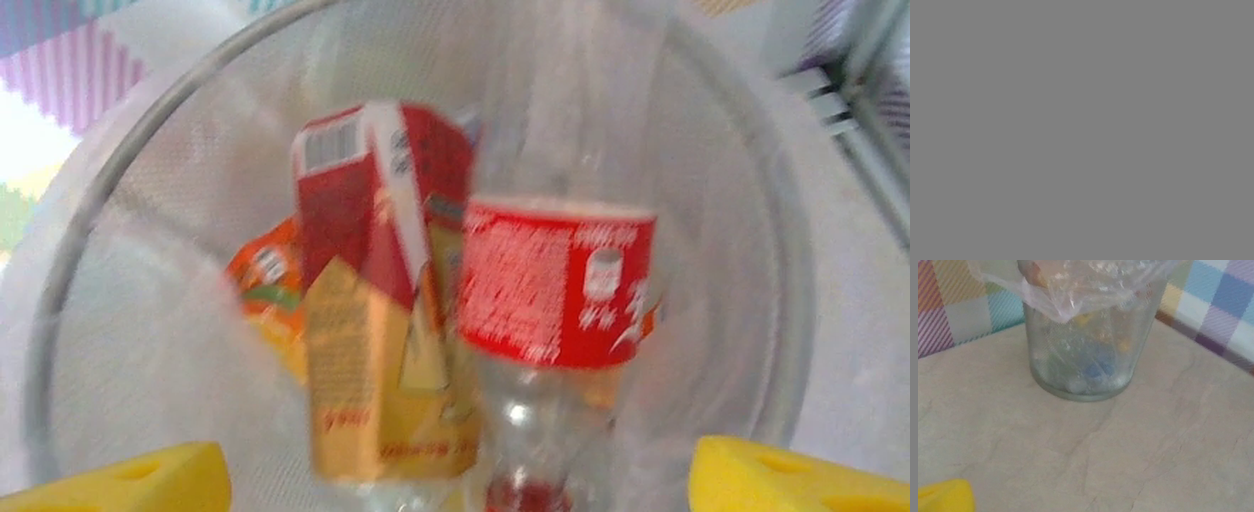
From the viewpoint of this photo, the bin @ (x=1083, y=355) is 46.0 cm away.
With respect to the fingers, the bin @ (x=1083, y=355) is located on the left.
